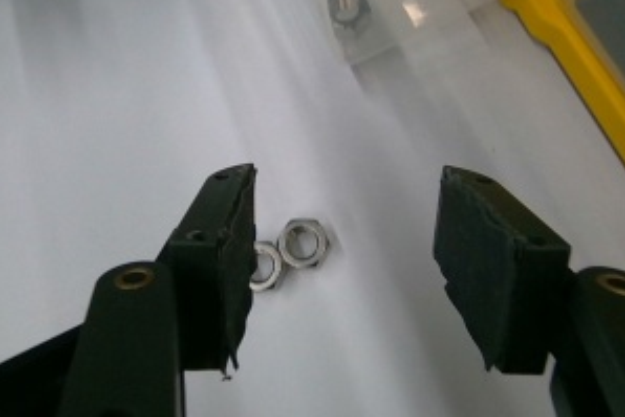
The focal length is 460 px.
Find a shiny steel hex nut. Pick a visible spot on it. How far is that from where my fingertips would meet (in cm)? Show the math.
Where the fingertips would meet: pixel (337, 191), depth ≈ 11.2 cm
Shiny steel hex nut: pixel (300, 227), depth ≈ 20.3 cm
Ahead = object depth − fingertip depth = 20.3 − 11.2 = 9.1 cm
Right of the fingertips ≈ -0.9 cm
Down from the fingertips ≈ 2.1 cm
Straight-line distance = √(ahead² + right² + down²) = √(9.1² + (-0.9)² + 2.1²) = 9.4 cm
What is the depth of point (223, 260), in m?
0.072
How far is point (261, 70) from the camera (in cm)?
24.2
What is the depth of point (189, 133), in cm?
23.6
